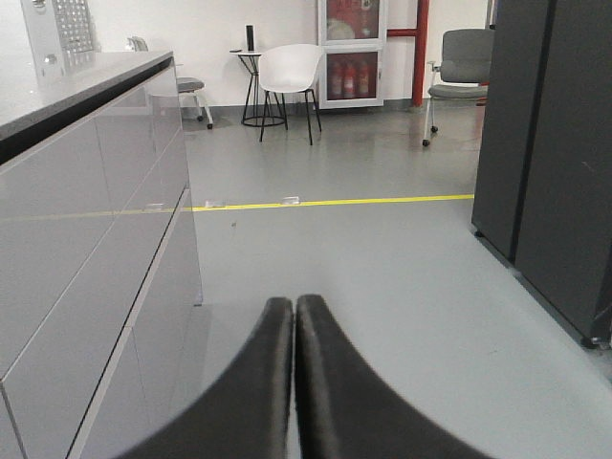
Input: Which one's further back, the spot at pixel (346, 270) or the spot at pixel (161, 139)?
(A) the spot at pixel (161, 139) (B) the spot at pixel (346, 270)
Output: (B)
Input: In terms of distance from the camera, does the spot at pixel (366, 186) exceed the spot at pixel (177, 299)?
(A) No (B) Yes
Output: (B)
Input: I'd like the distance from the camera to the spot at pixel (373, 248).
(A) 2.2 m (B) 4.0 m
Output: (A)
Input: need distance the spot at pixel (366, 186) to the spot at pixel (346, 270)
(A) 1.1 m (B) 2.2 m
Output: (A)
Input: What's the distance from my viewpoint to the spot at pixel (163, 421)?
(A) 1.7 m (B) 2.4 m (C) 1.2 m
Output: (C)
Input: Not the pixel distance, the real one: how far is the spot at pixel (273, 339) from the spot at pixel (163, 421)?
(A) 1.2 m (B) 4.5 m (C) 8.8 m (D) 2.3 m
Output: (A)
